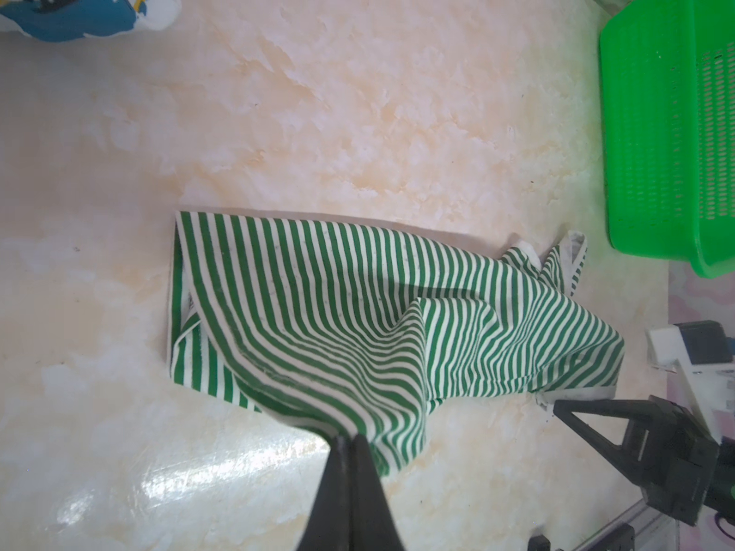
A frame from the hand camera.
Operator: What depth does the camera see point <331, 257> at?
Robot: 0.233 m
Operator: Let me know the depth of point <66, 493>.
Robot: 0.157 m
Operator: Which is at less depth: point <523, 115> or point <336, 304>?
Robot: point <336, 304>
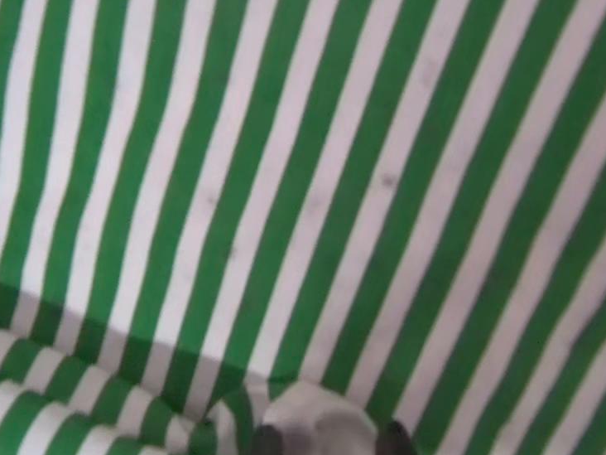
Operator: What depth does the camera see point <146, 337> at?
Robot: 0.118 m
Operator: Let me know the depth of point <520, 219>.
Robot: 0.096 m
